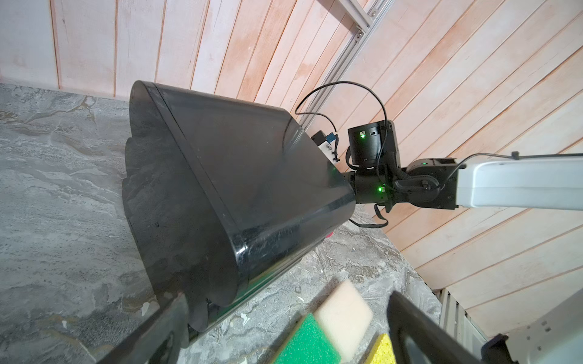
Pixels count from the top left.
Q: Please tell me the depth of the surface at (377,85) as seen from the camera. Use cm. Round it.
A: Approx. 68 cm.
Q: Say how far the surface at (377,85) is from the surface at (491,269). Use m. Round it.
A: Approx. 0.59 m.
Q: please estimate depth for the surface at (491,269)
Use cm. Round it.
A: Approx. 55 cm.
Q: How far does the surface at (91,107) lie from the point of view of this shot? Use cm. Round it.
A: Approx. 35 cm.
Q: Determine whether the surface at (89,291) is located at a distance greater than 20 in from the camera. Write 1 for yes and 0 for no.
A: 0
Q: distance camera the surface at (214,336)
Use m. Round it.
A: Approx. 0.24 m.
